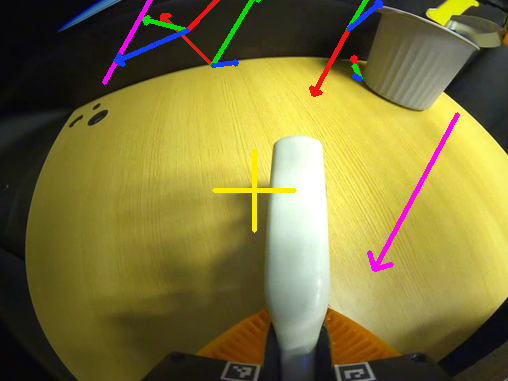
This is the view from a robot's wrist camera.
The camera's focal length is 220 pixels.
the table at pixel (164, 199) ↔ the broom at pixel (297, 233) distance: 186 mm
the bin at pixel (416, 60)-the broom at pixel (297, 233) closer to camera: The broom
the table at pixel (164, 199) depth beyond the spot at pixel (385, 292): 77 mm
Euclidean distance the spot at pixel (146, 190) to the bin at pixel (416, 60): 493 mm
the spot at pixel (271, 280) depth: 104 mm
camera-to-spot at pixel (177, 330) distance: 165 mm
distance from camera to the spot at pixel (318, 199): 124 mm
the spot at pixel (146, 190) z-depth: 255 mm
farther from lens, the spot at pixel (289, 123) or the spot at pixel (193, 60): The spot at pixel (193, 60)
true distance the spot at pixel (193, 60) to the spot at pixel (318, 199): 483 mm
